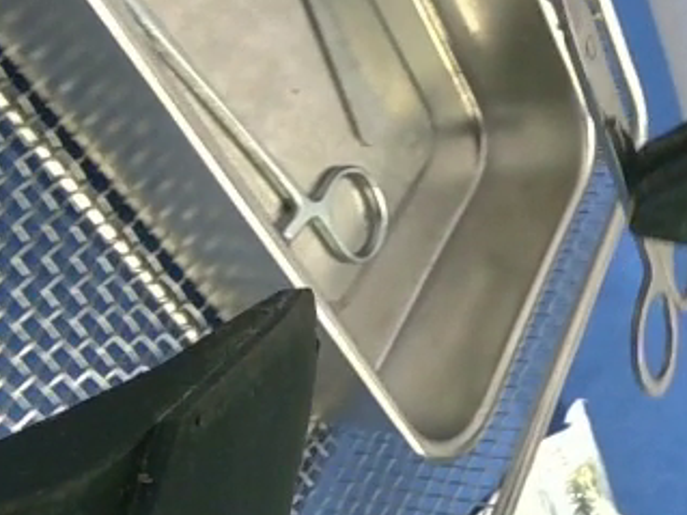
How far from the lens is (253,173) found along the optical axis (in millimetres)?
263

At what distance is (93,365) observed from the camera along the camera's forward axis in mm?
228

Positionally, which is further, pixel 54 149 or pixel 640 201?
pixel 54 149

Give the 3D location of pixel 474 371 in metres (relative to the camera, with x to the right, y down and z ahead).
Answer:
(0.041, 0.035, 0.287)

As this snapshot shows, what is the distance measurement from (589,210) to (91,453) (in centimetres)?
26.2

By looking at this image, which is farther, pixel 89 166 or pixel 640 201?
pixel 89 166

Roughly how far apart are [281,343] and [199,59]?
0.135 m

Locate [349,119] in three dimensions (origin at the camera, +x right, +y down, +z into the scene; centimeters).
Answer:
(0.3, -4.3, 29.5)

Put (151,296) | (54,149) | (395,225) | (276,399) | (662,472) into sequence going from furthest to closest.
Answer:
(662,472), (395,225), (151,296), (54,149), (276,399)

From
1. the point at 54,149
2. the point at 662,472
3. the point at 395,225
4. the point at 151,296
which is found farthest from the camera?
the point at 662,472

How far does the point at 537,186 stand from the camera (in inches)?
13.34

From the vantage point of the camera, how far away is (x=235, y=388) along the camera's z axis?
112 millimetres

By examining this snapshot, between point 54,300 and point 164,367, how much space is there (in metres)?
0.115

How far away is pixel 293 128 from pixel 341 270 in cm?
4.7

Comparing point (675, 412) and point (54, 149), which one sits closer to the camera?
point (54, 149)

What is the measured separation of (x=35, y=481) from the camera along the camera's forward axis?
3.09 inches

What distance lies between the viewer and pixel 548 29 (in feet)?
1.042

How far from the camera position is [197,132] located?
0.191 m

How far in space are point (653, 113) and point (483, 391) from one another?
313mm

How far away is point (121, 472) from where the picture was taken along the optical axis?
0.274ft

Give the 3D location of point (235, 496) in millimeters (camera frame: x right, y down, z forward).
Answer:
(-12, 27, 113)

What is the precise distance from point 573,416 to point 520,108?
0.145 meters

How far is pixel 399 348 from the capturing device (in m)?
0.310
